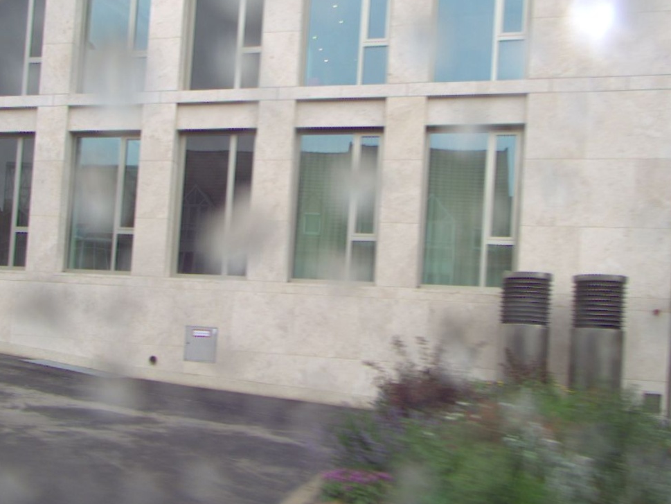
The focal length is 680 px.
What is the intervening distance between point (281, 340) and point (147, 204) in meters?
4.30

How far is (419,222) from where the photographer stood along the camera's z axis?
14.0 meters

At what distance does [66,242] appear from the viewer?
621 inches

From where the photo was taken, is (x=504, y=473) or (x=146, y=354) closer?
(x=504, y=473)

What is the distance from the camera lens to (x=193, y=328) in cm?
1457

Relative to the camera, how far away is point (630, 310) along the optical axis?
13036 mm

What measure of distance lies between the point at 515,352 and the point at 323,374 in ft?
12.8

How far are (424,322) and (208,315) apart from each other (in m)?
4.61

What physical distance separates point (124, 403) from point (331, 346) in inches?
194

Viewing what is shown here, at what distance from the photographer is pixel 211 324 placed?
47.8 ft

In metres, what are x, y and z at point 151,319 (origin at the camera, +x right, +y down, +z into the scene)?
(-4.10, 1.43, 14.85)

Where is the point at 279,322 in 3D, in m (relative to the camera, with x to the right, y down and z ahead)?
(-1.19, 1.44, 14.27)

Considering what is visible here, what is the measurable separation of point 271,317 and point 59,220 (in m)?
5.62

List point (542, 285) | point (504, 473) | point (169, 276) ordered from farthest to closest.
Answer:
point (169, 276)
point (542, 285)
point (504, 473)

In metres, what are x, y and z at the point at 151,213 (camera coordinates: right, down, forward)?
(-4.13, -0.82, 15.20)

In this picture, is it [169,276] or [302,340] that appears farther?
[169,276]

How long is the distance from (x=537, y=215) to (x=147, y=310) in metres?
8.37

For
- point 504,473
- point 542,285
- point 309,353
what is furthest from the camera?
point 309,353

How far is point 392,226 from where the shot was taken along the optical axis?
14130mm

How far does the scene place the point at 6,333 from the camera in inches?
611

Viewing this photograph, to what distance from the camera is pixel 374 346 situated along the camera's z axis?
45.3 feet

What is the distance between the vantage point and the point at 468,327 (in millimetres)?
13535

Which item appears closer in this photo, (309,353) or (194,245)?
(309,353)
